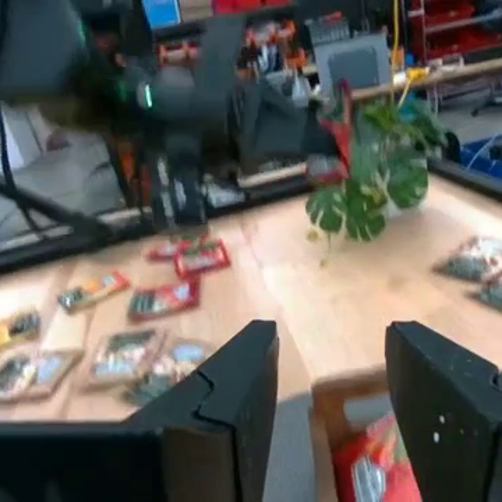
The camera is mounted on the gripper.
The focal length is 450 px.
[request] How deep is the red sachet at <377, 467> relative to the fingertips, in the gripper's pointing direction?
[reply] That'd be 6.6 cm.
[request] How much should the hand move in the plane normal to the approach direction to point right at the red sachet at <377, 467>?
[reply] You'd move 3.1 cm right and 11.2 cm down.
